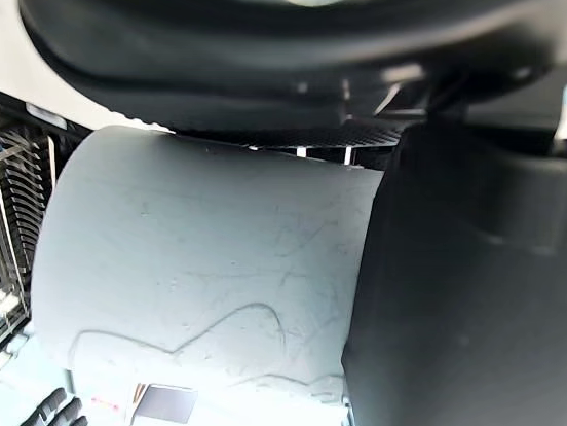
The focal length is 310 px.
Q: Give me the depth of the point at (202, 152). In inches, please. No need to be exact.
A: roughly 3 inches
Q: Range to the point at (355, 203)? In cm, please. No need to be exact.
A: roughly 8 centimetres
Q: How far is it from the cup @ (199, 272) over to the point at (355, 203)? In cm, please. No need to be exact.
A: roughly 4 centimetres
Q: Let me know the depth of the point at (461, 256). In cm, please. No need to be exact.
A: roughly 4 centimetres
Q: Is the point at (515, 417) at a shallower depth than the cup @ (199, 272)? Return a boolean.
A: true
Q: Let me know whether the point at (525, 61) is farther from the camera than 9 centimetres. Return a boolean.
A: false
